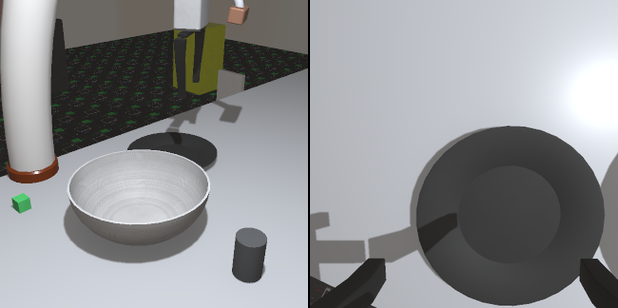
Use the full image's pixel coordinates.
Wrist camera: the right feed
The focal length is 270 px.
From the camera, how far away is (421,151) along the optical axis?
257 mm

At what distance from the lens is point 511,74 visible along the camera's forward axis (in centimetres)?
24.0

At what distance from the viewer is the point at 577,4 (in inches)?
8.95

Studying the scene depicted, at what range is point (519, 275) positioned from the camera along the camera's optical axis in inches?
10.25

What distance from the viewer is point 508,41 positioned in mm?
236

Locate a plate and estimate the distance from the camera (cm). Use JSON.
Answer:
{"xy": [510, 215], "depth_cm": 25.7}

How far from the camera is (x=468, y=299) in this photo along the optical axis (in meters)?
0.277

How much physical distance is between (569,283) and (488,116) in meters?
0.176

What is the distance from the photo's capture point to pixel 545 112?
24.4cm

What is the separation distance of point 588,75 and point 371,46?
0.194 metres

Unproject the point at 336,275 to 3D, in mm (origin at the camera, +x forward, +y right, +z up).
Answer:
(282, -126, -121)

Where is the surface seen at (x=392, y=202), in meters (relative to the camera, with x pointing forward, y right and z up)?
(0.267, -0.068, -0.046)

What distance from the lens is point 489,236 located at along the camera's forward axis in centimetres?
26.1

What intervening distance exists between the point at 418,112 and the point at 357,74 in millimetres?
63
